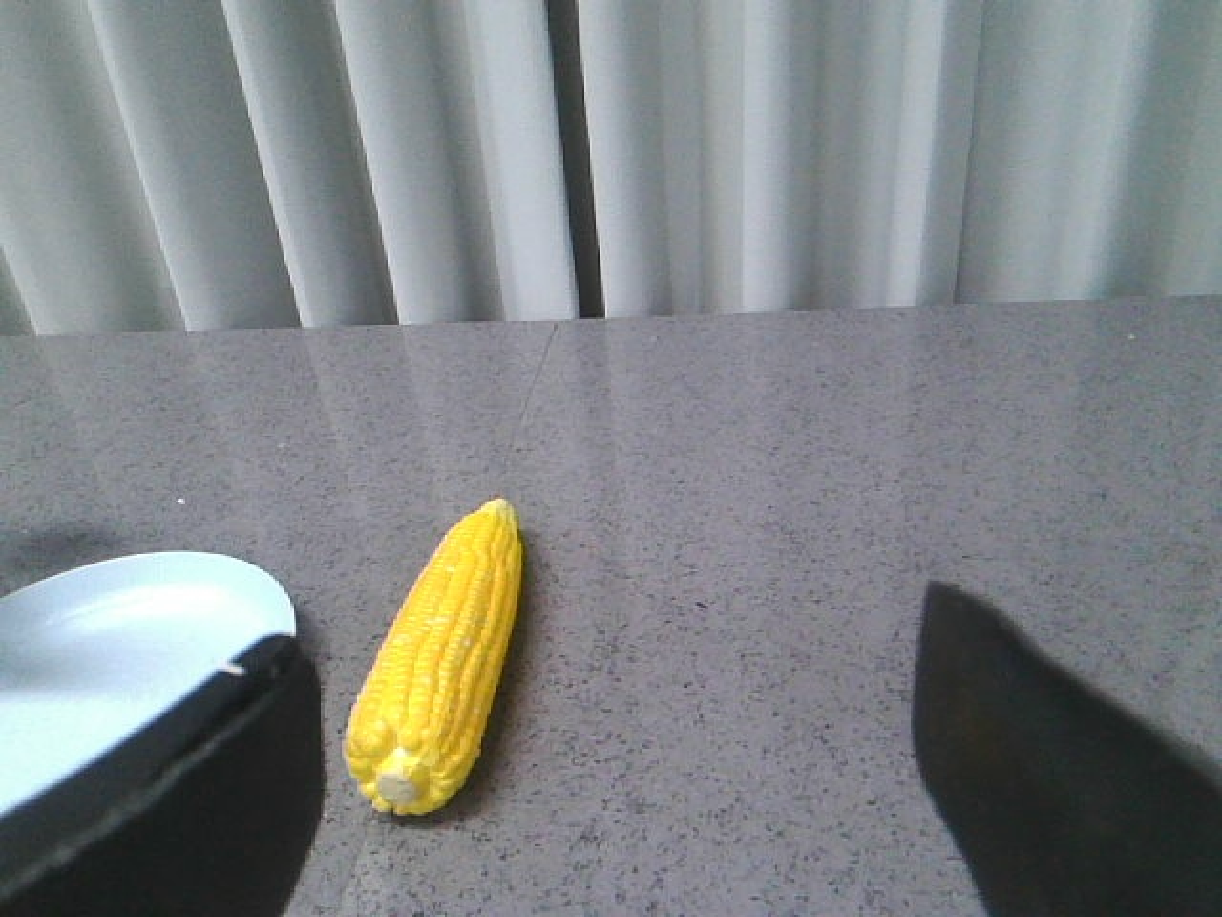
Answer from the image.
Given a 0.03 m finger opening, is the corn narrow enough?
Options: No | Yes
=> No
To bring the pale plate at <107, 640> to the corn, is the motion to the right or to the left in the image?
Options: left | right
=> right
